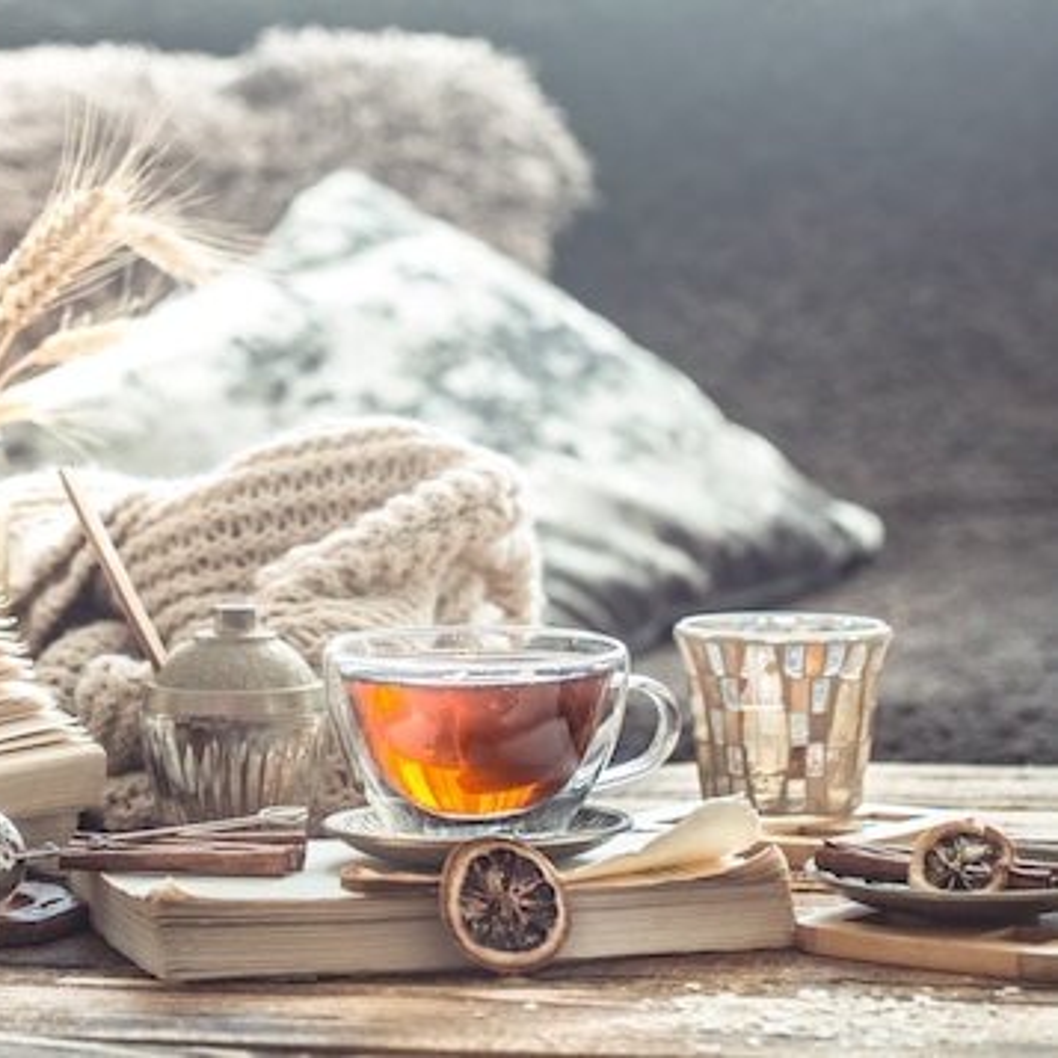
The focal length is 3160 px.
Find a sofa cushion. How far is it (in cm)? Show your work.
Pixel: (475, 380)
Edges: (149, 315), (878, 540)
Span in the image = sqrt((878 - 149)^2 + (540 - 315)^2) = 763 px
Real span ≈ 45.2 cm
Distance from the camera = focal length * real span / span in the image = 3160 * 45.2 / 763 = 187.2 cm
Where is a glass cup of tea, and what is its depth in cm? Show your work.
Pixel: (487, 724)
Edges: (333, 721), (680, 730)
Span in the image = sqrt((680 - 333)^2 + (730 - 721)^2) = 347 px
Real span ≈ 11.7 cm
Distance from the camera = focal length * real span / span in the image = 3160 * 11.7 / 347 = 106.5 cm
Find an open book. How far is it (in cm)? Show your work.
Pixel: (413, 923)
Edges: (93, 929), (786, 893)
Span in the image = sqrt((786 - 93)^2 + (929 - 893)^2) = 694 px
Real span ≈ 22.2 cm
Distance from the camera = focal length * real span / span in the image = 3160 * 22.2 / 694 = 101.1 cm
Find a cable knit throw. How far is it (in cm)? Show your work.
Pixel: (271, 555)
Edges: (22, 632), (520, 502)
Span in the image = sqrt((520 - 22)^2 + (632 - 502)^2) = 515 px
Real span ≈ 20.9 cm
Distance from the camera = focal length * real span / span in the image = 3160 * 20.9 / 515 = 128.2 cm
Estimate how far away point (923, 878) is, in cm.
103.1
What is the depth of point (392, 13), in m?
2.293
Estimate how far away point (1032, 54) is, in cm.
213.3
